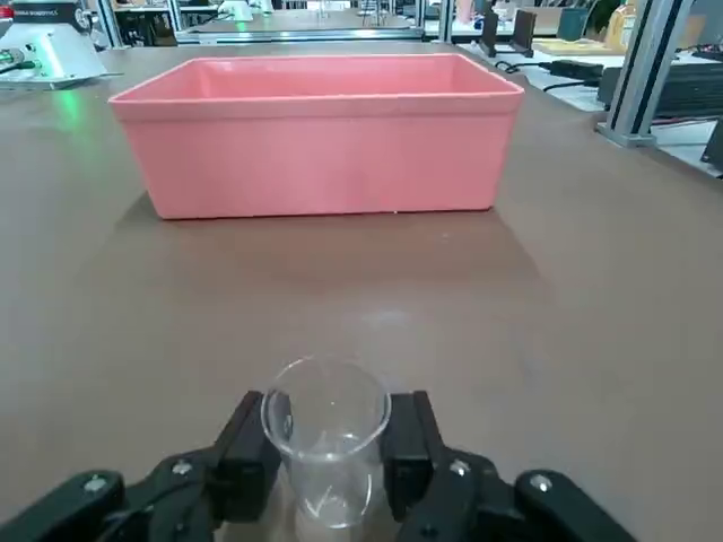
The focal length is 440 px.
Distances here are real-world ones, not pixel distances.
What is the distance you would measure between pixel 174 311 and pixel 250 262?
6.8cm

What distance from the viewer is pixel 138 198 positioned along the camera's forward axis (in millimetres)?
428

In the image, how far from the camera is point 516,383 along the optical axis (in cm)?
22.4

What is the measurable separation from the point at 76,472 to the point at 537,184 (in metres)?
0.437

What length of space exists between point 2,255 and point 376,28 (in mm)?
2160

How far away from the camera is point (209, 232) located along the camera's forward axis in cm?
36.7

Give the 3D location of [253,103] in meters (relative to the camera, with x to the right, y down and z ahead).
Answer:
(-0.083, -0.128, 0.323)

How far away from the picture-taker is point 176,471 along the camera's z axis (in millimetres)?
102

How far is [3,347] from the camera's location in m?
0.250

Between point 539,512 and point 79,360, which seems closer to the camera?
point 539,512

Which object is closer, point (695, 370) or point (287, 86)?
point (695, 370)

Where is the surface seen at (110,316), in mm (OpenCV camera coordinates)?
(-160, 26, 273)

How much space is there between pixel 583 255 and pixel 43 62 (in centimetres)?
107.5

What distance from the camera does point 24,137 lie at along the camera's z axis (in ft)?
1.998

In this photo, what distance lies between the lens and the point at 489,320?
26.8 cm

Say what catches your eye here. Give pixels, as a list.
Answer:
- small beaker (325, 419)

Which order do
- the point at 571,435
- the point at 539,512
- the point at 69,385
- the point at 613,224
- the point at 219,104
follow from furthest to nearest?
the point at 613,224 > the point at 219,104 > the point at 69,385 > the point at 571,435 > the point at 539,512

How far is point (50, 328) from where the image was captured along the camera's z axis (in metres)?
0.264
